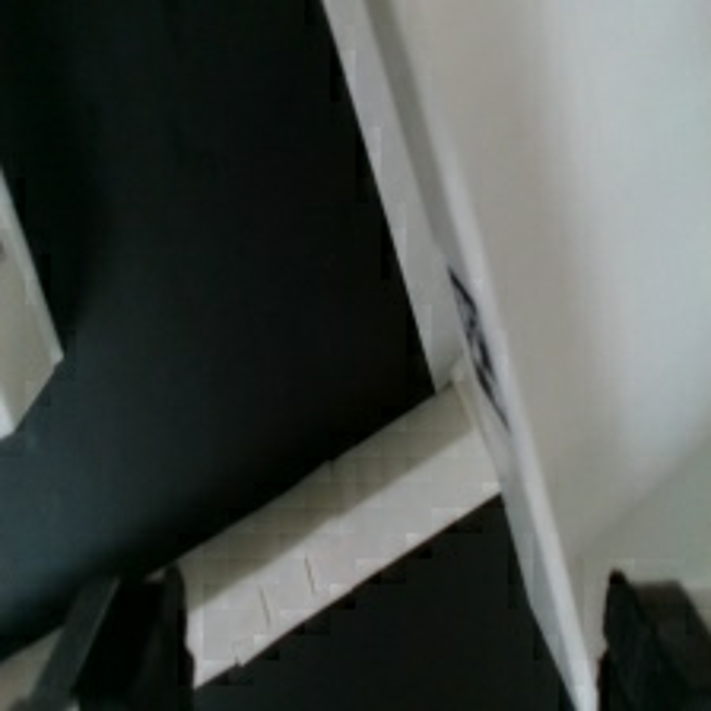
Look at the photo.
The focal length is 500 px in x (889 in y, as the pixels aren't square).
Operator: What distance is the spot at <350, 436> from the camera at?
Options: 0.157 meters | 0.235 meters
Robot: 0.235 meters
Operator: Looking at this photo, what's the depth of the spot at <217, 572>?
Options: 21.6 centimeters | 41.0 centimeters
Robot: 21.6 centimeters
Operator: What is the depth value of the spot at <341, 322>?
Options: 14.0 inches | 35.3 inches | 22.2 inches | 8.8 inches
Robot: 8.8 inches
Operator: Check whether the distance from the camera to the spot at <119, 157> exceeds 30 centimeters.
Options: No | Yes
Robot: No
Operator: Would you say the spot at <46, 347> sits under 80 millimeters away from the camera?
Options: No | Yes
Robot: No
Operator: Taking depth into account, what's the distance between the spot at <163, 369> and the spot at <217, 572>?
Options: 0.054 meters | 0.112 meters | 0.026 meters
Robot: 0.054 meters
